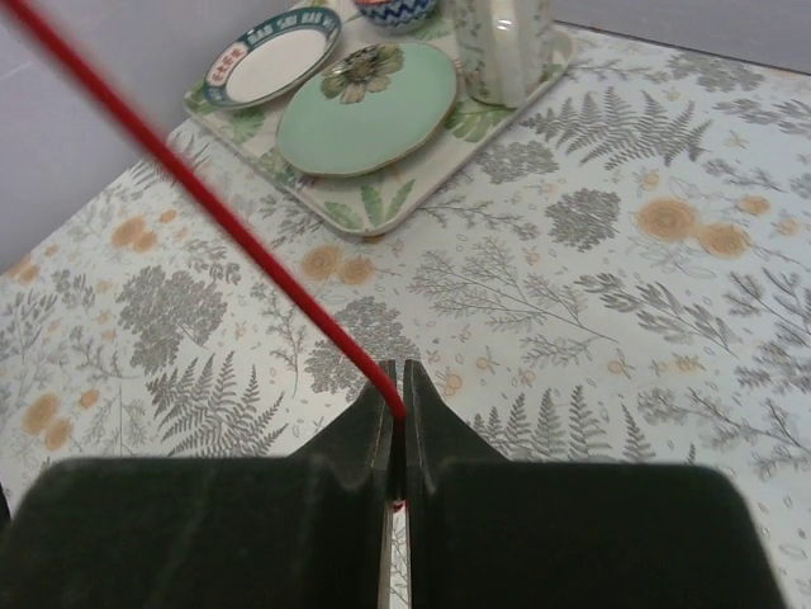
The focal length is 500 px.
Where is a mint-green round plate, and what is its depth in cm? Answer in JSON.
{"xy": [364, 113], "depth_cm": 52.7}
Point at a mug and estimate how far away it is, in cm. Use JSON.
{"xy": [504, 37], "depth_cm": 38.4}
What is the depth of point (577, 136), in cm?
44.2
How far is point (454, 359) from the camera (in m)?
0.366
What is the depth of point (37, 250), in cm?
62.3
